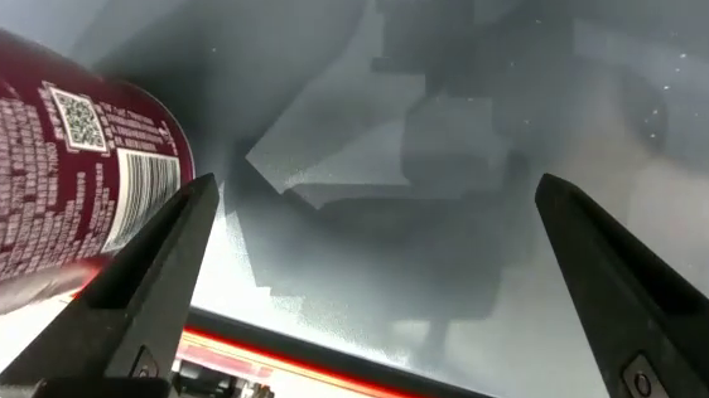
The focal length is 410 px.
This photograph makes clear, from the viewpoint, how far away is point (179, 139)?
0.486 ft

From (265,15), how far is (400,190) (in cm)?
7.9

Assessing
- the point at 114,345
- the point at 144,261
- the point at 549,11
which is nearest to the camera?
the point at 114,345

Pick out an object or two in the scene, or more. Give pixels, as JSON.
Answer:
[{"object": "can", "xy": [28, 176]}]

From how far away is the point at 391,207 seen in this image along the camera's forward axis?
14.8cm

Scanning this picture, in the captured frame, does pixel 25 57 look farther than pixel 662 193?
No

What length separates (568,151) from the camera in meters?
0.15

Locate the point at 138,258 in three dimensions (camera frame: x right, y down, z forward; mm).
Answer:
(-47, 13, 88)

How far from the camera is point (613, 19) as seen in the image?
5.97 inches

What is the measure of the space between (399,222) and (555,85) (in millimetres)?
74

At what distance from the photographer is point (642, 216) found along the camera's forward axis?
15.2 cm

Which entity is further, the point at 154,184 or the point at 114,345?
the point at 154,184

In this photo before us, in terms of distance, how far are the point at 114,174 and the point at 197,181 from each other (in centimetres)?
2.2

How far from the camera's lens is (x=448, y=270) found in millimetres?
148

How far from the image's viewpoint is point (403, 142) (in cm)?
14.8

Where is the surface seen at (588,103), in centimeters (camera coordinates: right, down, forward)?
(8.4, -3.4, 15.1)

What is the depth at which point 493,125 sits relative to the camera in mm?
149
